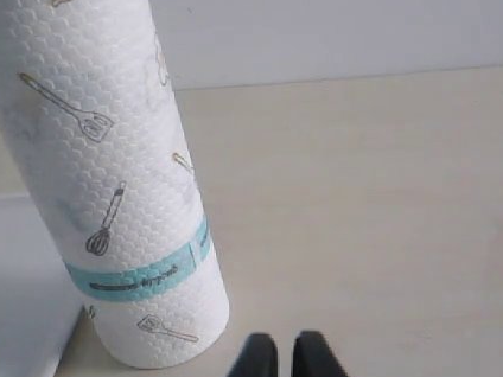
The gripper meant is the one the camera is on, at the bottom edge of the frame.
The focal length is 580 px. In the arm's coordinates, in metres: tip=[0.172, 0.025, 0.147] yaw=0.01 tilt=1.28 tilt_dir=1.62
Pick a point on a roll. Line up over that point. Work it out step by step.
Roll: pixel (57, 36)
Where the gripper would land: below the picture
Error right in the picture ≈ -0.085 m
Error up in the picture ≈ 0.147 m
Picture right, in the arm's axes = (cos(yaw), sin(yaw)) = (cos(0.01), sin(0.01)) = (1.000, 0.010)
Picture up, in the arm's axes = (-sin(yaw), cos(yaw)) = (-0.010, 1.000)
Move = error right · picture right + error up · picture up = -0.085 · (1.000, 0.010) + 0.147 · (-0.010, 1.000) = (-0.086, 0.146) m
Target = tip + move = (0.172, 0.025) + (-0.086, 0.146) = (0.086, 0.171) m
Distance to move = √((-0.086)² + 0.146²) = 0.169 m
Lined up to begin with (within 0.02 m)? 0.169 ≥ 0.02, so no
